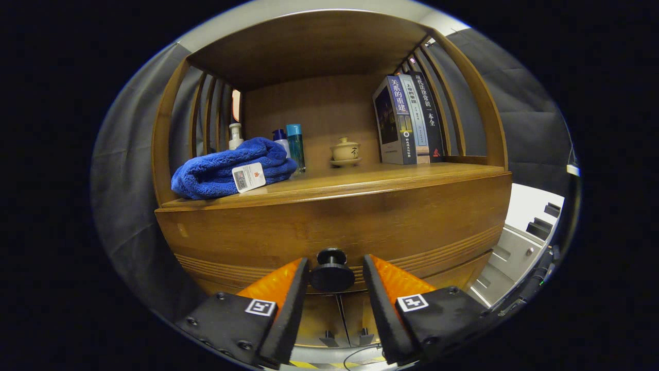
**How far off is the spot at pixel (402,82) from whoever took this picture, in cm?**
29.0 cm

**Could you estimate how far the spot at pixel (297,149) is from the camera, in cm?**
42.9 cm

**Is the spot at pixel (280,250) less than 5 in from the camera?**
no

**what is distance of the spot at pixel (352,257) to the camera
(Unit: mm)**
170 mm

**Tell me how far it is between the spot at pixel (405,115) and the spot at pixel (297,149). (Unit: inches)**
11.3 in

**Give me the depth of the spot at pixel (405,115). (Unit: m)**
0.311 m

